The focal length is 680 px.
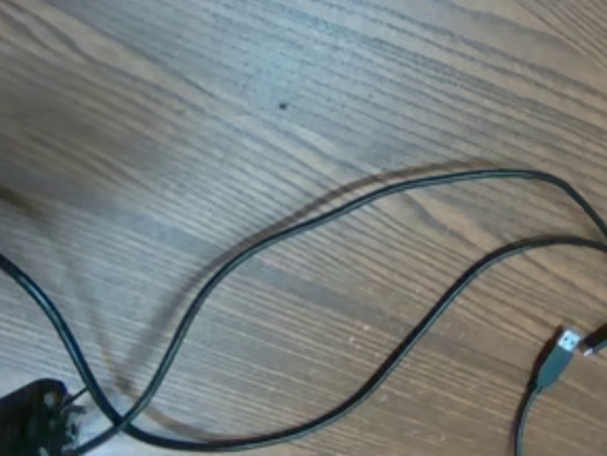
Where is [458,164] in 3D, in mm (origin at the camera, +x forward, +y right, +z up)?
(387, 90, 36)

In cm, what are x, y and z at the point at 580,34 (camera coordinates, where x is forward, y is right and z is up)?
(38.5, 16.7, 11.7)

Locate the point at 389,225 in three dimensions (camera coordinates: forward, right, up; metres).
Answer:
(0.385, 0.050, 0.001)

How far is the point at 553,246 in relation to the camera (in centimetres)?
41.9

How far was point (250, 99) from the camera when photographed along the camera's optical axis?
34.7 cm

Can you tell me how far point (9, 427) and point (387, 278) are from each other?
0.32m

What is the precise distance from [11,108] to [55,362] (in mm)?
123

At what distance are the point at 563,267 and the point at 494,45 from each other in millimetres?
153

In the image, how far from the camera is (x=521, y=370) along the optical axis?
17.20 inches

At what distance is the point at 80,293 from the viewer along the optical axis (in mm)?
351

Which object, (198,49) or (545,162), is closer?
(198,49)

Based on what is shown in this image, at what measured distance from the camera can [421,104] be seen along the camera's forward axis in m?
0.37

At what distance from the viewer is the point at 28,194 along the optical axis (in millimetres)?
333

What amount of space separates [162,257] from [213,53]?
0.10 meters

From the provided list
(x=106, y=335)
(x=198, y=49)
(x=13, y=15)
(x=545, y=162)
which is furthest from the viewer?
(x=545, y=162)

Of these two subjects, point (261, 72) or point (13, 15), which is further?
point (261, 72)

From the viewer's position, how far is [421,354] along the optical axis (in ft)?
1.35

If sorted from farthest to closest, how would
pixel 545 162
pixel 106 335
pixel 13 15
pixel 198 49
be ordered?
pixel 545 162, pixel 106 335, pixel 198 49, pixel 13 15

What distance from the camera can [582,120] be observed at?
1.316 ft

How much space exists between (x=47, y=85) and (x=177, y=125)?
0.191 feet

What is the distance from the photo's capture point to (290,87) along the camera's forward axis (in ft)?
1.15

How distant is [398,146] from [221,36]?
110 millimetres

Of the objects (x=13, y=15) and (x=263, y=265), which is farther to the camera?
(x=263, y=265)
